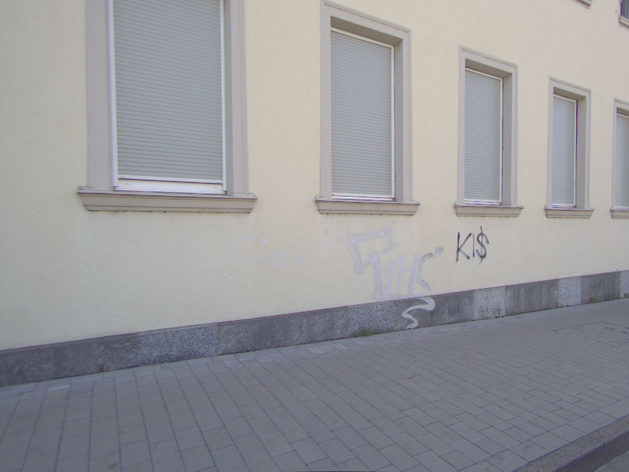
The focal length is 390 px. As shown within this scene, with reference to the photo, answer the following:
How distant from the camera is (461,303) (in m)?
5.89

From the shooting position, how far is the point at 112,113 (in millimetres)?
3866

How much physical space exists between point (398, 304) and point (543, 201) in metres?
3.84

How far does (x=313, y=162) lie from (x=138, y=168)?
1.89m

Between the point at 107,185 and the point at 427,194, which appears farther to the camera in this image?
the point at 427,194

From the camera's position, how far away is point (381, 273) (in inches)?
204

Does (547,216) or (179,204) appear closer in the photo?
(179,204)

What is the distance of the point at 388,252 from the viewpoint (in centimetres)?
526

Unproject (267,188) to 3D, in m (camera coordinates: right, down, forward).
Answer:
(-0.52, -0.52, 4.42)

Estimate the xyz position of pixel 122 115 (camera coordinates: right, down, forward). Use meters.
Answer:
(-1.87, -1.14, 3.92)

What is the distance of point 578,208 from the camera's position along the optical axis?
7406 mm

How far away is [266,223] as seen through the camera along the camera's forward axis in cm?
443

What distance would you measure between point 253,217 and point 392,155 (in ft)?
7.51

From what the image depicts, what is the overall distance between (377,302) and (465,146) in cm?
296

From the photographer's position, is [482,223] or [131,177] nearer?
[131,177]

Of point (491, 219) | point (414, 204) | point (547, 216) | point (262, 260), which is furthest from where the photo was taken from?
point (547, 216)

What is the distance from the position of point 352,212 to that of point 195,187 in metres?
1.89

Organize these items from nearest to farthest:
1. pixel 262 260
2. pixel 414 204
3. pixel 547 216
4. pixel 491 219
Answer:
pixel 262 260
pixel 414 204
pixel 491 219
pixel 547 216

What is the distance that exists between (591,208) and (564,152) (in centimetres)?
134

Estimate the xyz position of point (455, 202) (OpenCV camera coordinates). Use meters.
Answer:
(2.16, -0.49, 5.80)

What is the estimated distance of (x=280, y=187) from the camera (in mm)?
4485

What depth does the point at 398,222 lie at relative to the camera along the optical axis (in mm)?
5314

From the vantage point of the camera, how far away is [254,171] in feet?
14.3
